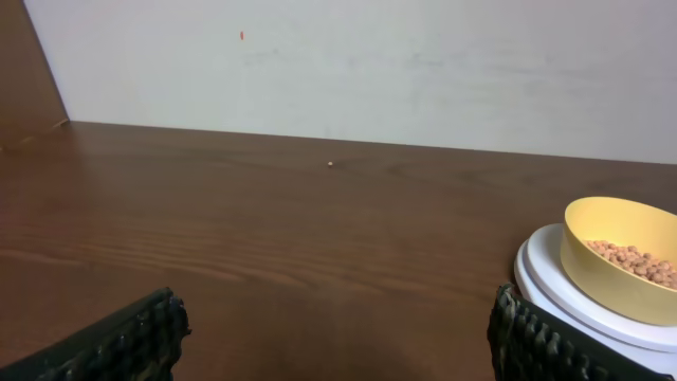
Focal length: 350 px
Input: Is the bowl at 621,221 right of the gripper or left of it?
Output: right
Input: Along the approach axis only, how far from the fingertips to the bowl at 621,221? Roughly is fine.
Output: 20 cm
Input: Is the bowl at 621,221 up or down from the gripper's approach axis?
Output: down
